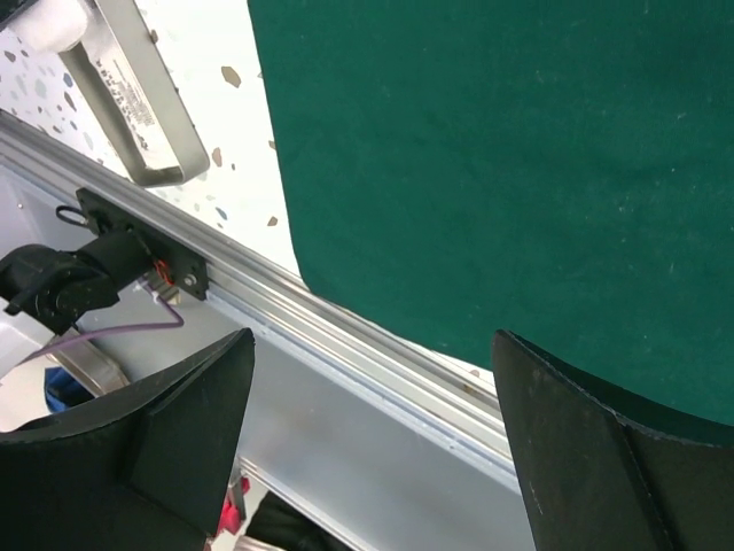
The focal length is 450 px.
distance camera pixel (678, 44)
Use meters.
About 0.192 meters.
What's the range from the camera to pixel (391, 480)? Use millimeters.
About 589 millimeters.
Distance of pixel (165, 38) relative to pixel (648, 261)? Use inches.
About 14.5 inches.
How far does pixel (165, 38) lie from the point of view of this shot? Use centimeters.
About 33.9 centimeters.
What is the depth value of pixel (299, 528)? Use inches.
About 44.4 inches.
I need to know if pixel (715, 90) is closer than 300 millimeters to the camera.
Yep.
